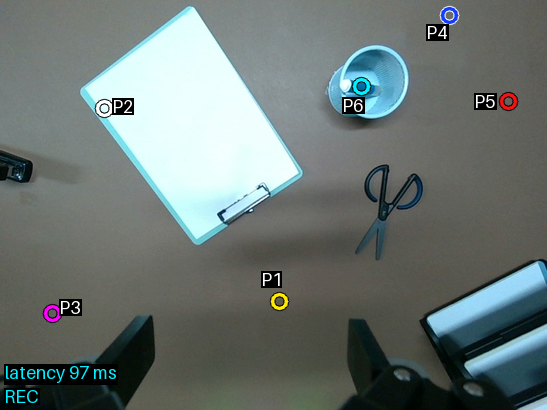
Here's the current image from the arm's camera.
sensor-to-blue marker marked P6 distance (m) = 0.445
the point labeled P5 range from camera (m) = 0.523
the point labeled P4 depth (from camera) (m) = 0.497
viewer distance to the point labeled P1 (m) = 0.594
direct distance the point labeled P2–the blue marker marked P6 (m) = 0.396
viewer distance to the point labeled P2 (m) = 0.521
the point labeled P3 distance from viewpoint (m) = 0.595
